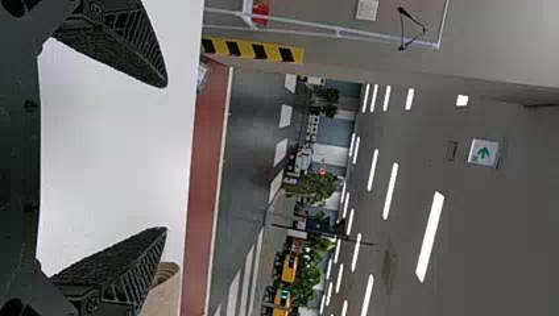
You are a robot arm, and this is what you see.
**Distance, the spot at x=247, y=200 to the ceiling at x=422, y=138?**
311 centimetres

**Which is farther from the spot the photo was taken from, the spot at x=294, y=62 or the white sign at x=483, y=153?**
the white sign at x=483, y=153

